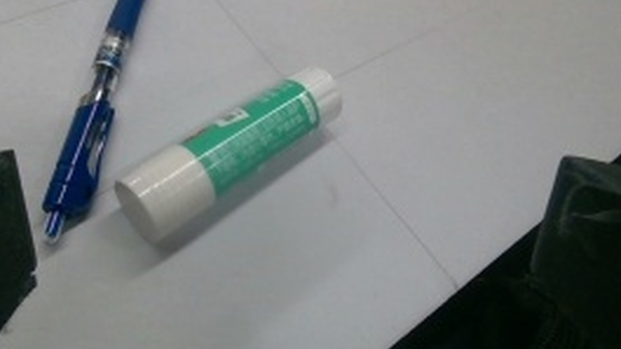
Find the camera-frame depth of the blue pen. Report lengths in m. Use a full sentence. The blue pen lies at roughly 0.179 metres from the camera.
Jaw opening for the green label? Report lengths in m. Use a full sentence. In reality, the green label is 0.022 metres wide.
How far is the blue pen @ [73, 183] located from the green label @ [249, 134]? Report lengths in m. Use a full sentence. The green label @ [249, 134] lies at a distance from the blue pen @ [73, 183] of about 0.065 metres.
